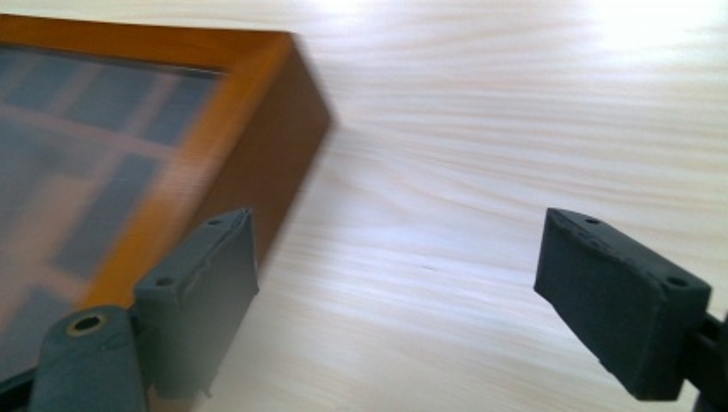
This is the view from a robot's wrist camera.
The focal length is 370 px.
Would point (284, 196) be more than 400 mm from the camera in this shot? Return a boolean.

False

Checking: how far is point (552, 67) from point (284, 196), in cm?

It comes to 15 cm.

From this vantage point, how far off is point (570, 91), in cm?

Roughly 18 cm.

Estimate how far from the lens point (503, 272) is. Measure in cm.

The camera is 16 cm from point (503, 272).

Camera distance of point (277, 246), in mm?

Roughly 187 mm from the viewpoint.

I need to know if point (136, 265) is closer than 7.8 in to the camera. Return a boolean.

True

